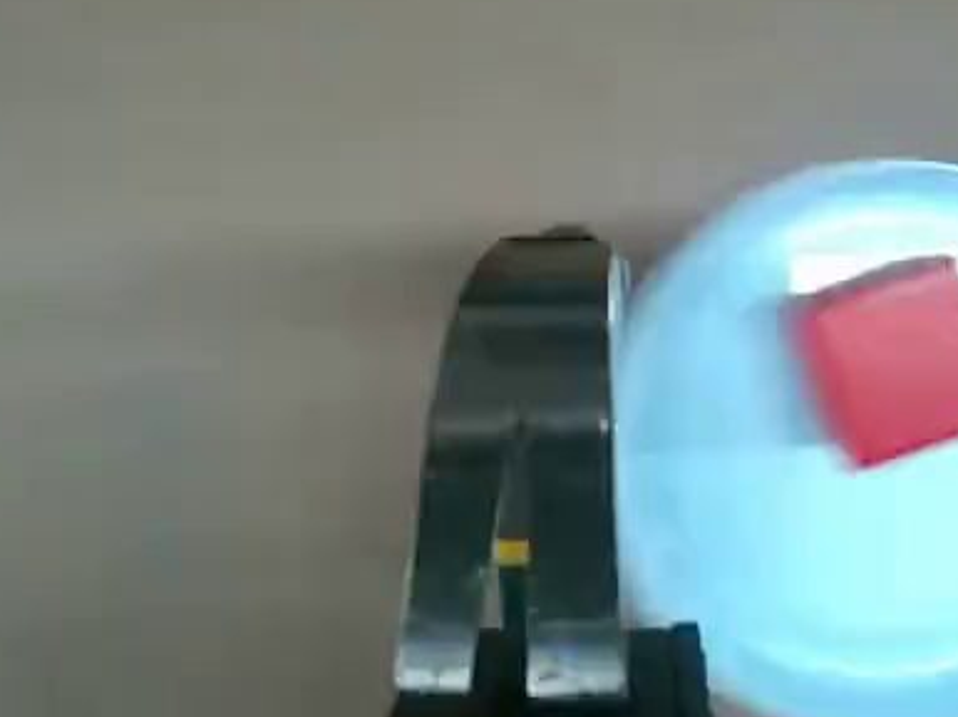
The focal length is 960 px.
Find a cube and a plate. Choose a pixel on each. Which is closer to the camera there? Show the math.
Cube: at (899, 360), depth ≈ 26.6 cm
Plate: at (939, 584), depth ≈ 31.5 cm
Depths: 26.6 < 31.5
Closer: cube
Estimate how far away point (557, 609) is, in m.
0.119
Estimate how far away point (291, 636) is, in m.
0.337
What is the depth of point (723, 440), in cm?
31.3
